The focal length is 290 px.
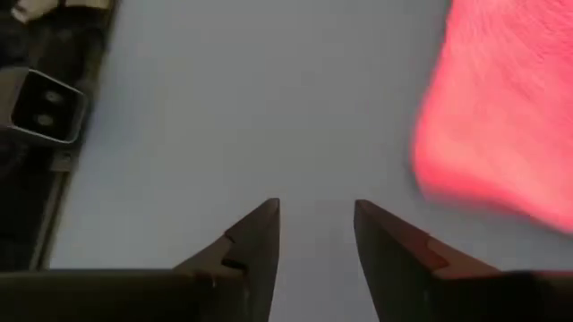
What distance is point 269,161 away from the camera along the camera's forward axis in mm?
200

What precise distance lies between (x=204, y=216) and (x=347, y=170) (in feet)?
0.336

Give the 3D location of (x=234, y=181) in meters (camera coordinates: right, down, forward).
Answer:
(-0.037, 0.014, 0.202)

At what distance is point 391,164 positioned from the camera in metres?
0.179

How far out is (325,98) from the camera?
0.669 ft

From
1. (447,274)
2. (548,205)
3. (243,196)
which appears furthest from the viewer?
(243,196)

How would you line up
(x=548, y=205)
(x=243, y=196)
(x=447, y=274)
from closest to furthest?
1. (x=447, y=274)
2. (x=548, y=205)
3. (x=243, y=196)

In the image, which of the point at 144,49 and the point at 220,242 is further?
the point at 144,49

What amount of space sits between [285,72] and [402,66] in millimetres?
83

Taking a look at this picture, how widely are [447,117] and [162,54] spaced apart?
23.5 cm

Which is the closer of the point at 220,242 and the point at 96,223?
the point at 220,242

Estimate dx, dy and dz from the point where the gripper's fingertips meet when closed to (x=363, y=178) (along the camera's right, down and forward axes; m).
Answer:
(0.037, -0.008, 0.071)

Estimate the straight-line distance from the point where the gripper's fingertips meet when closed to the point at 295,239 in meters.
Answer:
0.076

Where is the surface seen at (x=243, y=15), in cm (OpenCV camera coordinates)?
(-3.8, -12.6, 24.7)

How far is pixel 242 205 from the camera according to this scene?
195mm

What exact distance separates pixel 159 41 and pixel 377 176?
22.5cm

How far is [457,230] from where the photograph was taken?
158 mm

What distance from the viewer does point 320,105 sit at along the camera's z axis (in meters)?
0.203

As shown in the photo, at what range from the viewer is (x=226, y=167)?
0.679 ft

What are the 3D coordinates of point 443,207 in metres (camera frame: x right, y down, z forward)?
(0.089, 0.026, 0.165)

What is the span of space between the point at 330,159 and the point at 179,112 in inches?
5.10

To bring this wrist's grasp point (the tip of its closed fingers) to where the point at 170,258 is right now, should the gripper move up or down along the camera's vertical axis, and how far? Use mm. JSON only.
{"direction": "down", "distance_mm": 49}

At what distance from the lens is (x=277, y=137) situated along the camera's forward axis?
20.4 centimetres

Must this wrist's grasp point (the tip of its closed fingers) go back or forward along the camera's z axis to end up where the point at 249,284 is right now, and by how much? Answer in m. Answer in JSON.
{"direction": "back", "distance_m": 0.051}

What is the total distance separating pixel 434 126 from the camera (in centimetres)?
16.9

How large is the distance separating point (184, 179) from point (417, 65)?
18.1 cm
